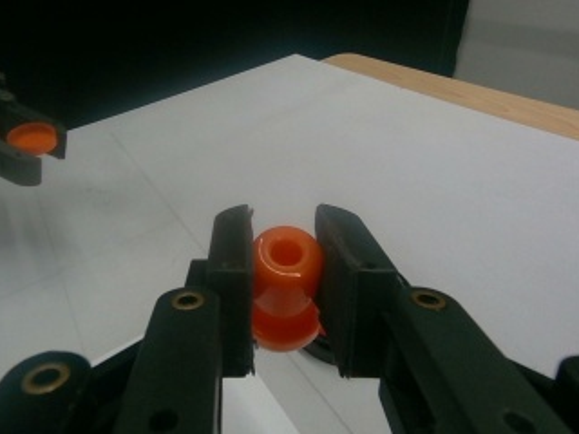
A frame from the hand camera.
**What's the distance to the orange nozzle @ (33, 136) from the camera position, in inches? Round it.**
9

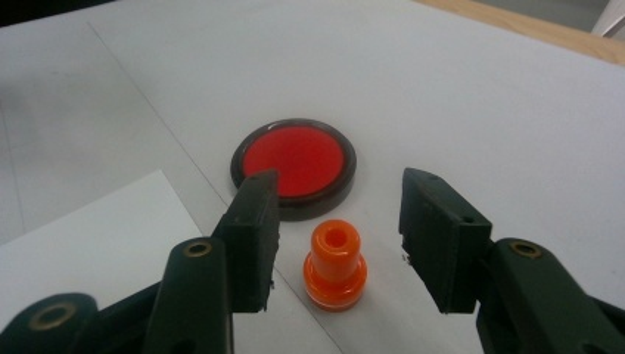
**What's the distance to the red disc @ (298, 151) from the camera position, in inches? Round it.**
7

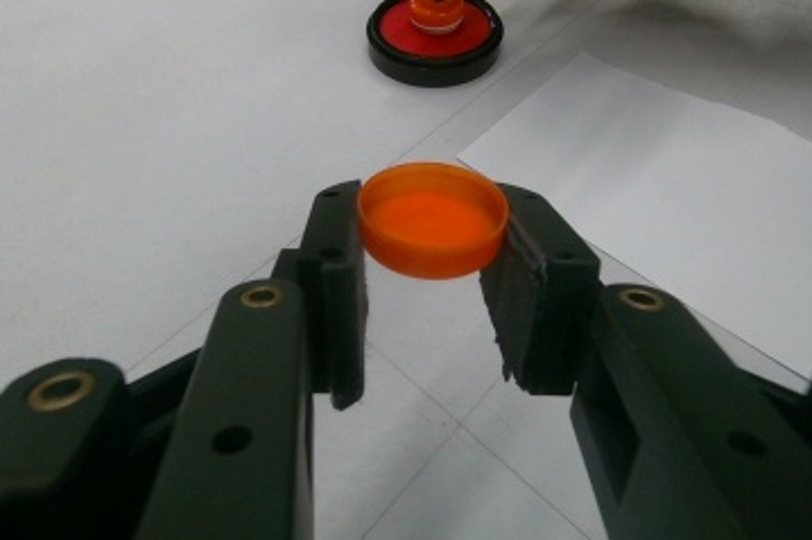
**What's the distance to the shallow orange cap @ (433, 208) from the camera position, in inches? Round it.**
4

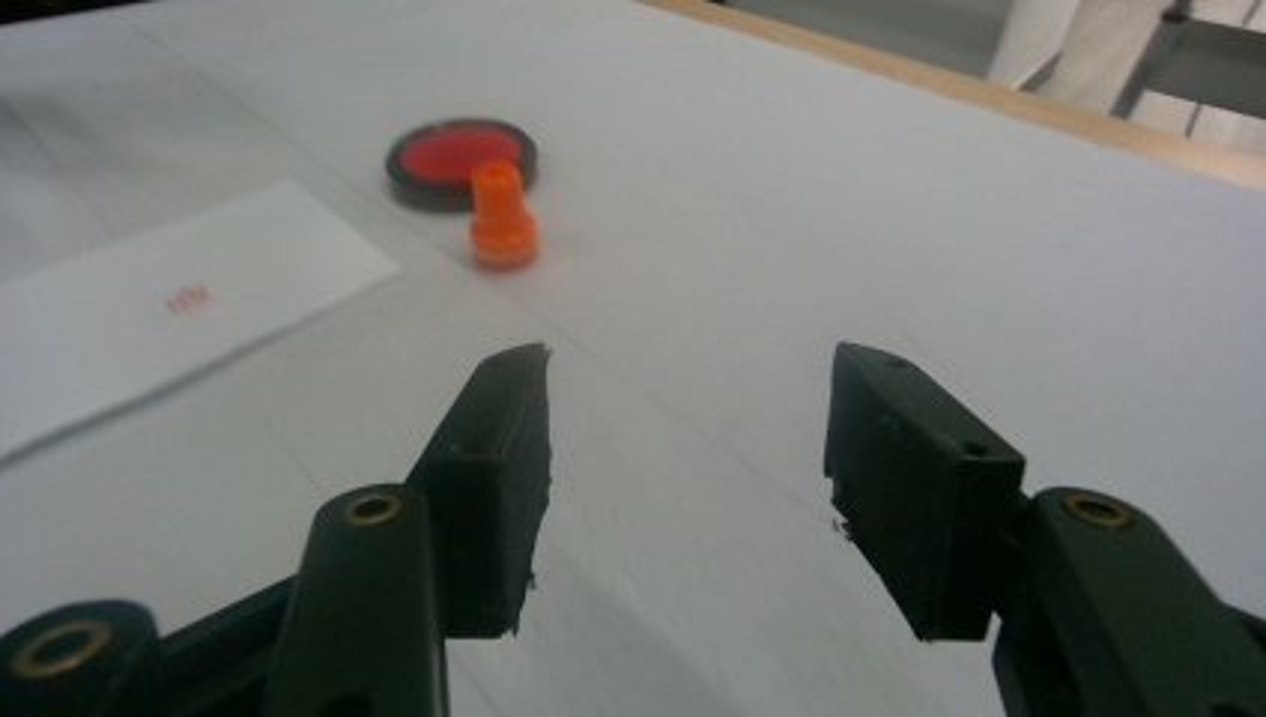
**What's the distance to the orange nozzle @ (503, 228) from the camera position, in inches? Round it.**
10

